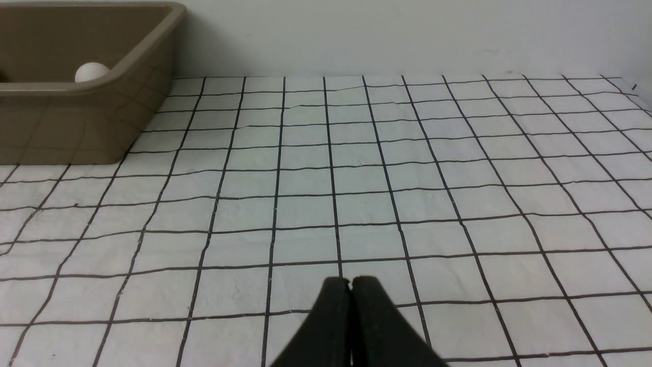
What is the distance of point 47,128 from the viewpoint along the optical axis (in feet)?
1.282

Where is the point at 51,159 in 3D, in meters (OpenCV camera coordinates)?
(-0.258, -0.030, 0.421)

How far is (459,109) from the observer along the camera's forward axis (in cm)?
50.2

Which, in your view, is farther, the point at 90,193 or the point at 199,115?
the point at 199,115

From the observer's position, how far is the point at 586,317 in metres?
0.283

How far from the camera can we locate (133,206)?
37.8 centimetres

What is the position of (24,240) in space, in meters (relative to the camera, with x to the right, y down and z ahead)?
(-0.233, 0.037, 0.347)

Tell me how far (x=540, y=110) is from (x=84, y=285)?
45.5 centimetres

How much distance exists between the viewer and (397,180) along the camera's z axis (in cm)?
40.0

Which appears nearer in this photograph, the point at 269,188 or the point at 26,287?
the point at 26,287

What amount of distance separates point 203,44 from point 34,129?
226mm

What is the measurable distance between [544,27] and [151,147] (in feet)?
1.486

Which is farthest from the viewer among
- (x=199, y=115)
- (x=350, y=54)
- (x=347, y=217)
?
(x=350, y=54)

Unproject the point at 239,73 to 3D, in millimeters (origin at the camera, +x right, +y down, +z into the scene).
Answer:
(-121, -148, 577)

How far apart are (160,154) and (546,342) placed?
0.357 metres

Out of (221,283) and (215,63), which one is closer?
(221,283)

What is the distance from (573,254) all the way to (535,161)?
119 millimetres

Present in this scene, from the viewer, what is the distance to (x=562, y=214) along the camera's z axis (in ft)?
1.179

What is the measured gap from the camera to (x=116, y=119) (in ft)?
1.325

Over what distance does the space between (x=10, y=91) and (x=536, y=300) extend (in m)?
0.402

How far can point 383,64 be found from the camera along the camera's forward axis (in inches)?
22.33

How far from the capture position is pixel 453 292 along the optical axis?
0.300m

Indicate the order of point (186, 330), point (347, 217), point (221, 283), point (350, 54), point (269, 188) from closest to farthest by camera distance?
point (186, 330)
point (221, 283)
point (347, 217)
point (269, 188)
point (350, 54)
